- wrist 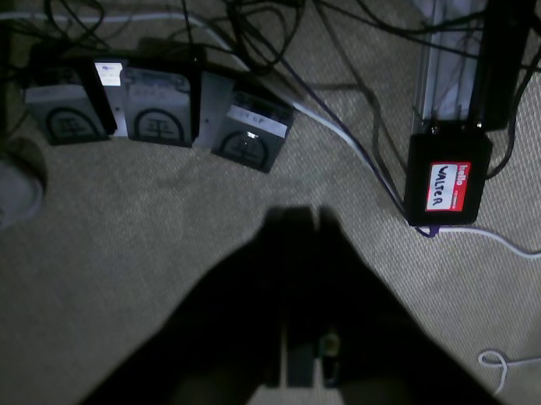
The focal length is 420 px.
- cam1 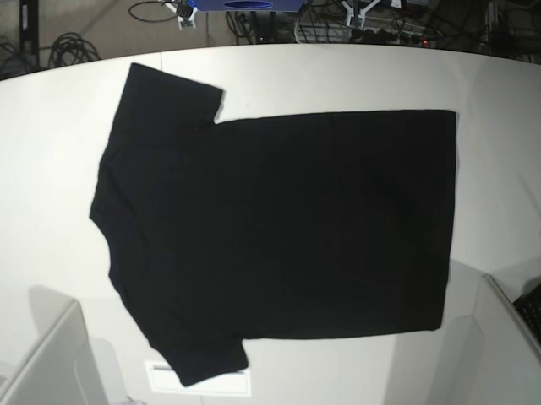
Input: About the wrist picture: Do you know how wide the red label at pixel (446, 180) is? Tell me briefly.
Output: It measures about 0.05 meters.
